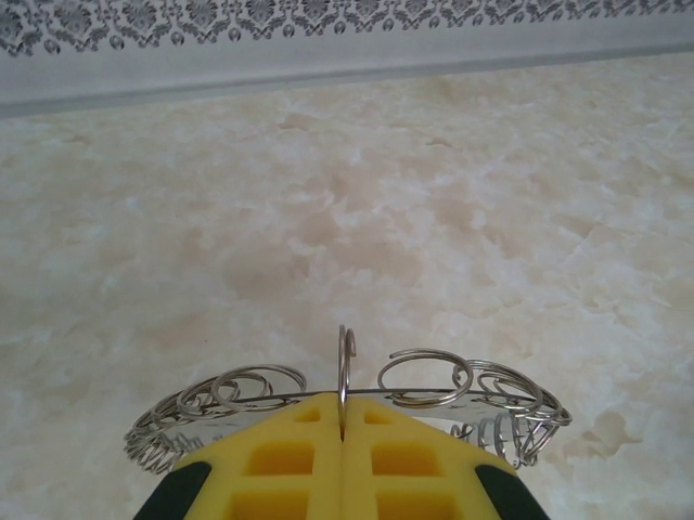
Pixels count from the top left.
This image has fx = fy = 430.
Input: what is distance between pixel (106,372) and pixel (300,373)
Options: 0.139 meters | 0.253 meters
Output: 0.139 meters
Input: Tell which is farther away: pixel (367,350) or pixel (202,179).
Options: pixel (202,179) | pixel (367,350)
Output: pixel (202,179)
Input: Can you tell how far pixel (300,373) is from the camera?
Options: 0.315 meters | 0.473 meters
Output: 0.315 meters
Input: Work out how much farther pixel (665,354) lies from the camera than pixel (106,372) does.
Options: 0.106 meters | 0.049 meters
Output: 0.049 meters
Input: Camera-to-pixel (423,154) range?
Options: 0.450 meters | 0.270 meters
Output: 0.450 meters
